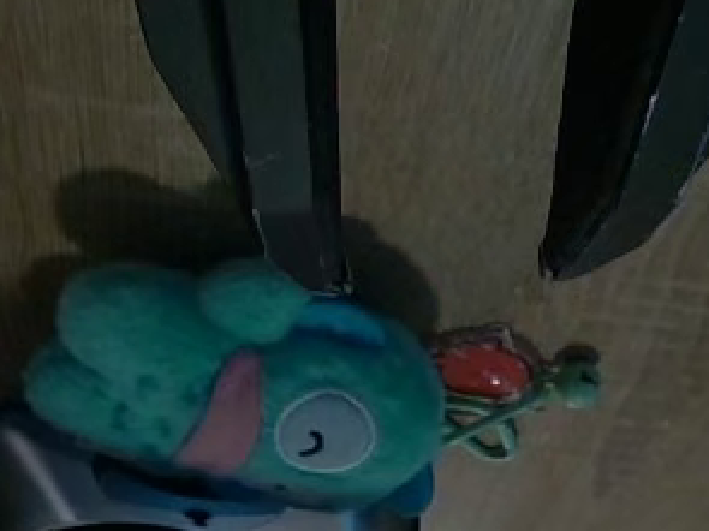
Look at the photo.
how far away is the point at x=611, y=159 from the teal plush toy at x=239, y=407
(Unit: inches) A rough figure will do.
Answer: ~6 inches
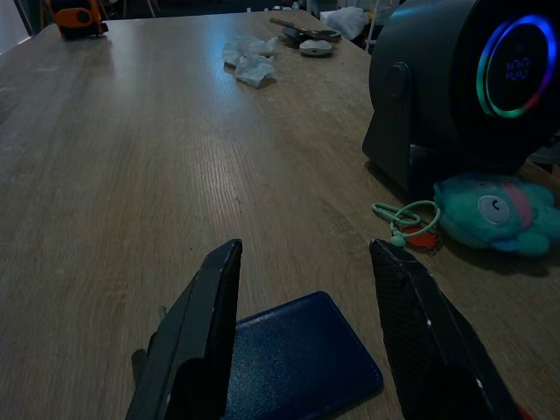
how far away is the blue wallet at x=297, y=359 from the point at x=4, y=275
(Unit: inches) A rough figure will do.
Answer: ~8 inches
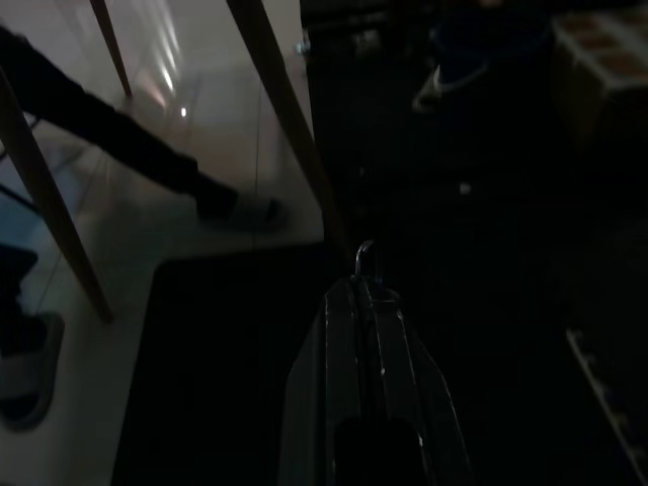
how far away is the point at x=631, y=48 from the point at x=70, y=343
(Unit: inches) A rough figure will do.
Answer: ~57 inches
